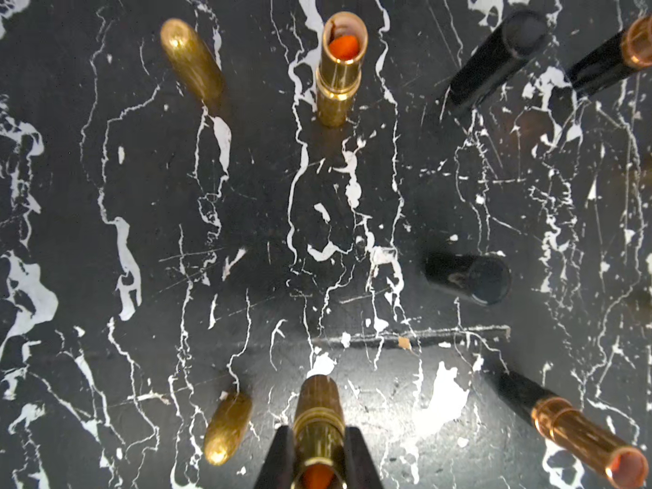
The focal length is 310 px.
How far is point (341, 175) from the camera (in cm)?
16.9
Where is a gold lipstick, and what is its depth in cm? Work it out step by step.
Pixel: (338, 73)
Endpoints: (318, 66), (361, 73)
Span in pixels = √((361 - 318)² + (73 - 66)²) = 44 px
True span ≈ 1.6 cm
Distance = focal length × true span / span in pixels = 310 × 1.6 / 44 = 11.3 cm
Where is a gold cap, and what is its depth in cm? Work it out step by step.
Pixel: (191, 58)
Endpoints: (175, 71), (208, 50)
Span in pixels = √((208 - 175)² + (71 - 50)²) = 39 px
True span ≈ 1.8 cm
Distance = focal length × true span / span in pixels = 310 × 1.8 / 39 = 14.3 cm
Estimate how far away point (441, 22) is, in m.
0.166
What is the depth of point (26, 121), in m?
0.161
